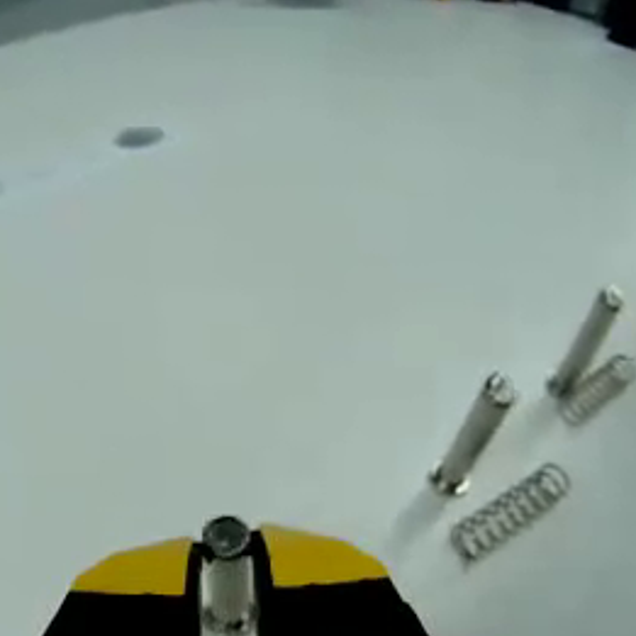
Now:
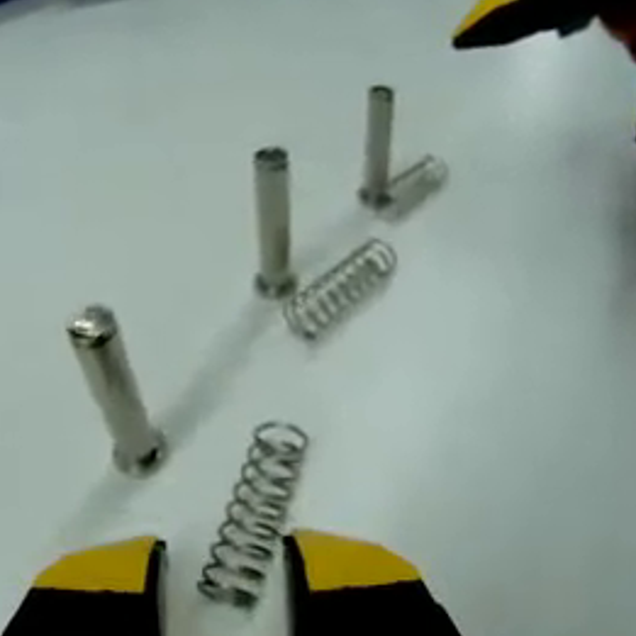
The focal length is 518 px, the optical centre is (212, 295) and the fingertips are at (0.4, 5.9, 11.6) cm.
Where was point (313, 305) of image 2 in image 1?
[480, 532]
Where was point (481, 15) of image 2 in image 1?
out of view
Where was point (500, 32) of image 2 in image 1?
out of view
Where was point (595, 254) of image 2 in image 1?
out of view
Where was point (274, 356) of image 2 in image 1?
[429, 560]
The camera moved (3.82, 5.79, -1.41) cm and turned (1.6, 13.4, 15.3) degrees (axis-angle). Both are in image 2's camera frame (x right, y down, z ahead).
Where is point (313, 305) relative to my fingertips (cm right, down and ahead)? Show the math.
In image 1: (480, 532)
Lens distortion: too large to triangulate
Estimated depth ≈ 19.0 cm
Right of the camera = (x − centre x) × depth / focal length = (313 − 212) × 19.0 / 518 = 3.7 cm
Down from the camera = (y − centre y) × depth / focal length = (305 − 295) × 19.0 / 518 = 0.4 cm
From the fingertips = (right, down, depth) − fingertips = (3.7, 0.4, 19.0) − (0.4, 5.9, 11.6) = (3.3, -5.5, 7.4) cm
Would closing now pinch that exact spot? no
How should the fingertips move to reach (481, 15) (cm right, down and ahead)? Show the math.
In image 1: out of view, so can't triangulate
Estimated depth ≈ 21.3 cm
Right of the camera ≈ 13.9 cm
Down from the camera ≈ -14.5 cm
From the fingertips = (right, down, depth) − fingertips = (13.9, -14.5, 21.3) − (0.4, 5.9, 11.6) = (13.5, -20.4, 9.7) cm
Would closing now pinch that exact spot? no
